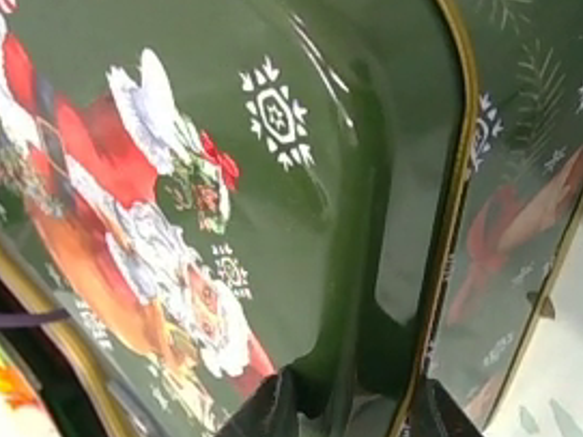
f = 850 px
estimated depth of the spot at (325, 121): 3.7 inches
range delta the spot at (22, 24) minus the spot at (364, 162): 2.7 inches
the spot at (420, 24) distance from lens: 3.7 inches
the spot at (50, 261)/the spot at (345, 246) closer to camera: the spot at (345, 246)
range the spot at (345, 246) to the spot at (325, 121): 0.7 inches
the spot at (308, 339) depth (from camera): 5.0 inches
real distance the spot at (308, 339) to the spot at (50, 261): 5.4 inches
